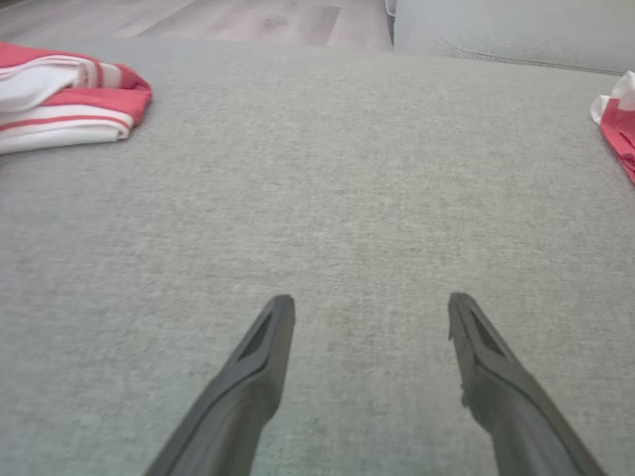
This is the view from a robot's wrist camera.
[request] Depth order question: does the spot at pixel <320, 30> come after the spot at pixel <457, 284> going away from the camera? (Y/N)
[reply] Y.
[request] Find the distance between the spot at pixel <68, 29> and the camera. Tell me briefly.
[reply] About 1678 mm.
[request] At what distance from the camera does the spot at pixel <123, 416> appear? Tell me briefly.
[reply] Around 114 mm.
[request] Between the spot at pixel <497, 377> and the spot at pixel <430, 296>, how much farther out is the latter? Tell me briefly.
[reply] The spot at pixel <430, 296> sits 64 mm further back.
